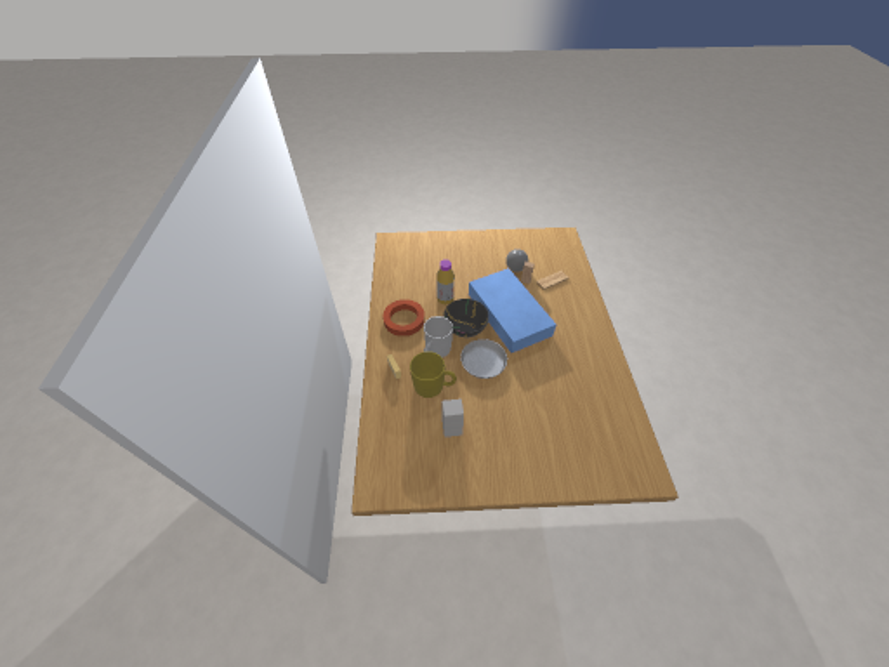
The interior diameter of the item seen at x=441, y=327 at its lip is 6.8 centimetres.
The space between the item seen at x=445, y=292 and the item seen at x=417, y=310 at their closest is 6.0 centimetres.
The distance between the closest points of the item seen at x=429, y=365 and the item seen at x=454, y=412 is 6.5 centimetres.
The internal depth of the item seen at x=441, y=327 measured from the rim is 7.9 centimetres.
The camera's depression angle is 51°.
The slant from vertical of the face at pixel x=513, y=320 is 89°.
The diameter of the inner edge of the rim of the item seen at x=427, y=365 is 7.6 centimetres.
